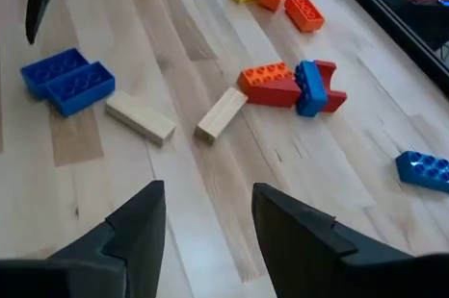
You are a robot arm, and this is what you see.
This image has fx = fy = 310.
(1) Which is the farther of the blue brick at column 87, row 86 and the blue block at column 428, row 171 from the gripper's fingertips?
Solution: the blue block
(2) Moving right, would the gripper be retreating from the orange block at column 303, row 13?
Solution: no
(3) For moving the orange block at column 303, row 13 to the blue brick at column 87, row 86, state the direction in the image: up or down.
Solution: down
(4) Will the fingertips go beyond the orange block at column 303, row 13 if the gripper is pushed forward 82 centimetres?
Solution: yes
